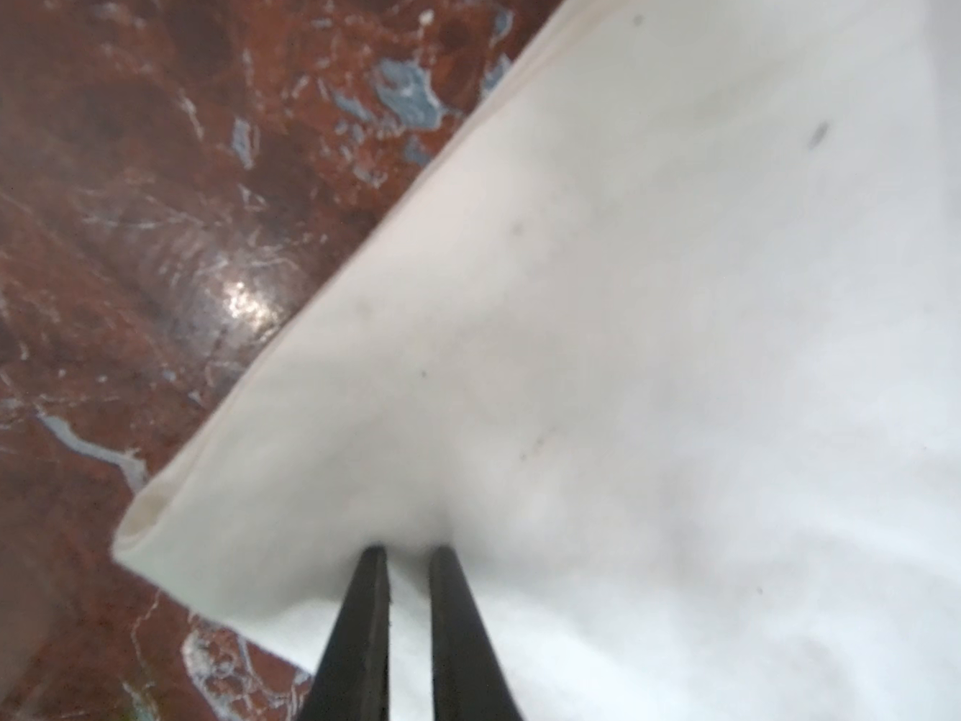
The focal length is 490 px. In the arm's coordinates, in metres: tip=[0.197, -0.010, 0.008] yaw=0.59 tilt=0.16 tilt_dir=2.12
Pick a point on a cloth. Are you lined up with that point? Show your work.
Cloth: pixel (846, 186)
Going straight down, the gripper lands at: (410, 576)
Gap right in the image ≈ 0.064 m
Gap up in the image ≈ 0.071 m
Image right, in the arm's axes = (cos(yaw), sin(yaw)) = (cos(0.59), sin(0.59)) = (0.831, 0.556)
Image up, in the arm's axes = (-sin(yaw), cos(yaw)) = (-0.556, 0.831)
Move = gap right × image right + gap up × image up = 0.064 × (0.831, 0.556) + 0.071 × (-0.556, 0.831) = (0.014, 0.095) m
New position = tip + move = (0.197, -0.010) + (0.014, 0.095) = (0.211, 0.085) m
Length of the move = √(0.014² + 0.095²) = 0.096 m
Lined up (within 0.02 m)? 0.096 ≥ 0.02, so no
